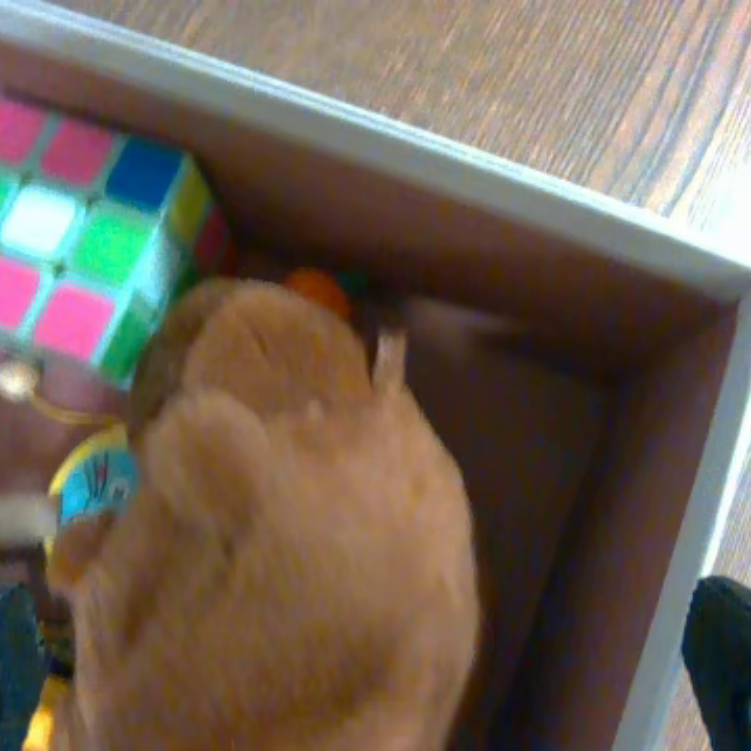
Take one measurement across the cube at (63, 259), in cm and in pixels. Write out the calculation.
Actual span ~ 5.6 cm
Opposite edges: (22, 353), (120, 135)
Apparent span = sqrt((120 - 22)**2 + (353 - 135)**2) = 239 px
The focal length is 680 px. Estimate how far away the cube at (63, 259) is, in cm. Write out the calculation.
Distance from the camera = focal length * actual span / apparent span = 680 * 5.6 / 239 = 15.9 cm
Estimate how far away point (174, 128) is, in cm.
15.1
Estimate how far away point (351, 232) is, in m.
0.170
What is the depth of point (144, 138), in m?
0.161
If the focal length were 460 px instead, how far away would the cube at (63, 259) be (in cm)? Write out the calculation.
Distance from the camera = focal length * actual span / apparent span = 460 * 5.6 / 239 = 10.8 cm
